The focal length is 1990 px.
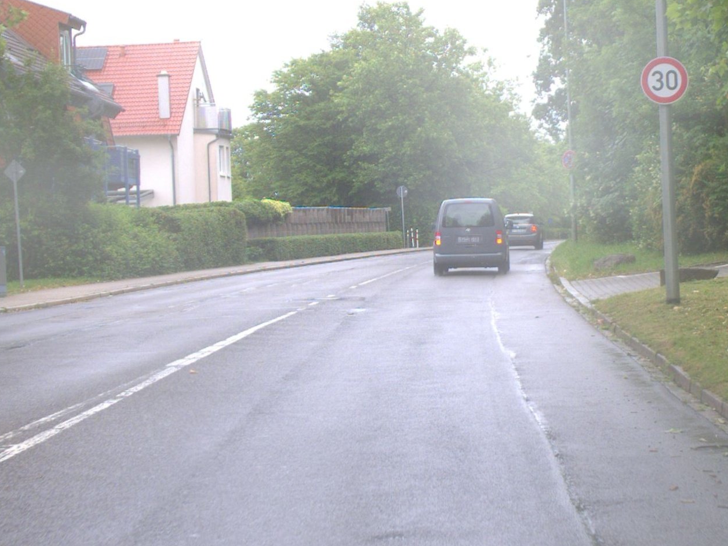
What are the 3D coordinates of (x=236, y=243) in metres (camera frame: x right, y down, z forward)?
(-4.23, -0.96, 65.90)

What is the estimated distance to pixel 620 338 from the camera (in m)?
22.6

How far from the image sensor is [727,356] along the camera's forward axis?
17035 mm

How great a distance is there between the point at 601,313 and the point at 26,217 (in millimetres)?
27639

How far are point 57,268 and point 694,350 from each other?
3561 cm

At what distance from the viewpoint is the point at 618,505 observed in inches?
412

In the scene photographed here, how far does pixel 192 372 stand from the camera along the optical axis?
19245 millimetres

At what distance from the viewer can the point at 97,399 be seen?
664 inches

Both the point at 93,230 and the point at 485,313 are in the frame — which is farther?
the point at 93,230

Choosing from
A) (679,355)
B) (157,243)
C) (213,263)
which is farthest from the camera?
(213,263)

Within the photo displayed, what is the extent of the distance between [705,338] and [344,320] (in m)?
8.94

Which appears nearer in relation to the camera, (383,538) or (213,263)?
(383,538)

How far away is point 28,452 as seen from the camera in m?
12.9

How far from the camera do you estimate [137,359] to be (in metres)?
21.2

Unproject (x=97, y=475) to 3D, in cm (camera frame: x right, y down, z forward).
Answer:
(-156, 118, 1171)

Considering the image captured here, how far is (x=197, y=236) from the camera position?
202 feet

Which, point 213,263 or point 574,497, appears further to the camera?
point 213,263

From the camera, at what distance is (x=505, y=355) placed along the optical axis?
800 inches

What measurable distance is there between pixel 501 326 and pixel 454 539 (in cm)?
1609

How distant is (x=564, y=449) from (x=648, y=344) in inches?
355

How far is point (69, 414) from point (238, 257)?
2008 inches

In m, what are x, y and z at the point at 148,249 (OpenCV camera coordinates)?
(-5.99, -0.65, 55.29)

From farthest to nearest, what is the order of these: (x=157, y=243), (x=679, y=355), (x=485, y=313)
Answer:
(x=157, y=243)
(x=485, y=313)
(x=679, y=355)
